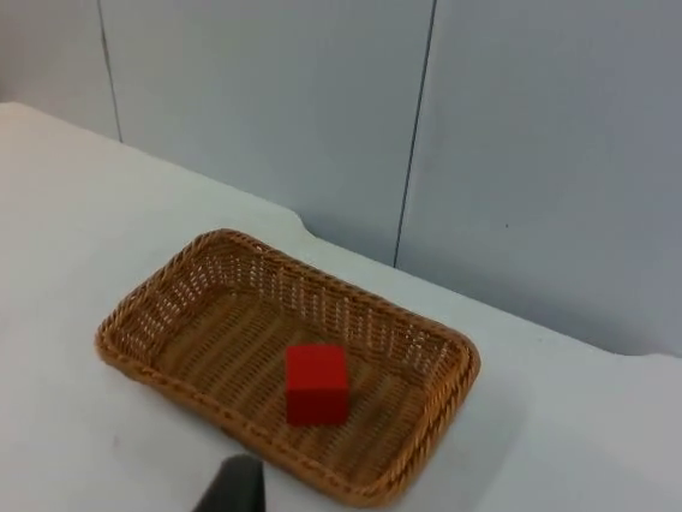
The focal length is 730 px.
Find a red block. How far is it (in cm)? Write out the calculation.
Pixel: (317, 384)
Endpoints: (317, 345), (317, 424)
Apparent span = 424 − 345 = 79 px
True span ≈ 6.6 cm
Depth = focal length × true span / apparent span = 730 × 6.6 / 79 = 61.0 cm
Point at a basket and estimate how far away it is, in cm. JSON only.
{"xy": [203, 333], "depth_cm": 69.1}
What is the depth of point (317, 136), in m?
0.784
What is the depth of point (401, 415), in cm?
62.3
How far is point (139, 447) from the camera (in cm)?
60.7
